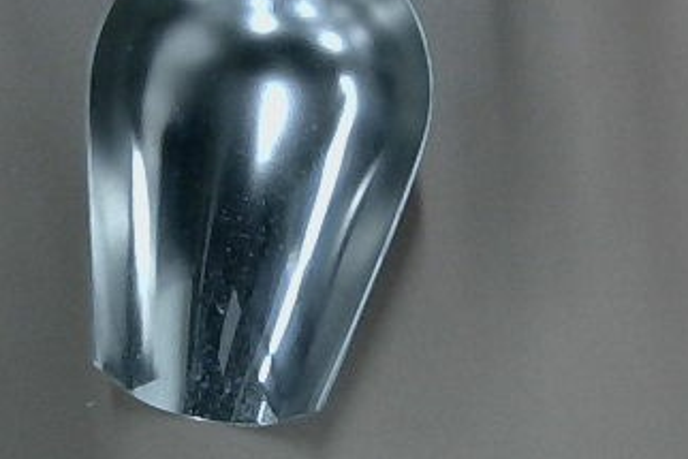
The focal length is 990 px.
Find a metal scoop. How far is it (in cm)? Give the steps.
Location: (259, 62)
Edge pixels: (90, 109), (428, 109)
Size in pixels = 428 - 90 = 338 px
Physical size ≈ 9.6 cm
Depth = focal length · physical size / size in pixels = 990 · 9.6 / 338 = 28.1 cm
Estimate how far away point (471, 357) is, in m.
0.317
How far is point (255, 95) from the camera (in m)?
0.286
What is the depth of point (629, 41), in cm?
32.4
